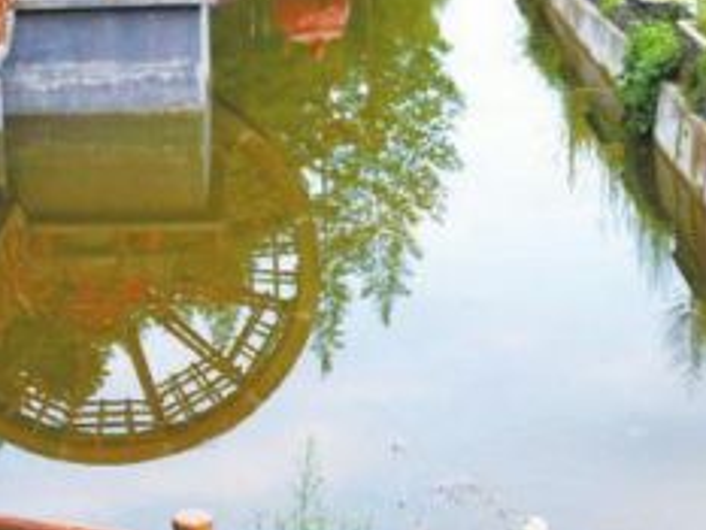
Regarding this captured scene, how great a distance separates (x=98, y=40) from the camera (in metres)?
17.1

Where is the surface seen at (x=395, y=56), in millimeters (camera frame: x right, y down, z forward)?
(529, -2625, 21000)

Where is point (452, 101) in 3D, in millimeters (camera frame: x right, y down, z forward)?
(1095, -1809, 18545)

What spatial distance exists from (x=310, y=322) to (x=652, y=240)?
10.3ft

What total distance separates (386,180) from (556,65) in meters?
5.98

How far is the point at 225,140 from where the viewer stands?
1677 centimetres

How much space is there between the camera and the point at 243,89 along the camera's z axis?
19.2 m

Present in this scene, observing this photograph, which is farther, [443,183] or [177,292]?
[443,183]

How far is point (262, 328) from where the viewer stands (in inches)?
471

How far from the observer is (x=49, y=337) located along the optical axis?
1151 centimetres

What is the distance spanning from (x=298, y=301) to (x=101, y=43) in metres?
5.71

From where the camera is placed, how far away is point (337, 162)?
16100mm

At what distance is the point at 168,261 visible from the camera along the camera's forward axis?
43.5 ft

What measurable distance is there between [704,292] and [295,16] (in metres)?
12.7

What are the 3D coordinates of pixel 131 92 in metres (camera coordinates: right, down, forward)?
(-2.30, -1.79, 17.22)

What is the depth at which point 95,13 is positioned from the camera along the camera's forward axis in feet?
55.7

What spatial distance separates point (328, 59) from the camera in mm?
20990

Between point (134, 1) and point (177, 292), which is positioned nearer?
point (177, 292)

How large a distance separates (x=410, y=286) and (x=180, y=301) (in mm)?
1715

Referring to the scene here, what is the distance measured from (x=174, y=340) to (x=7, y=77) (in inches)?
250
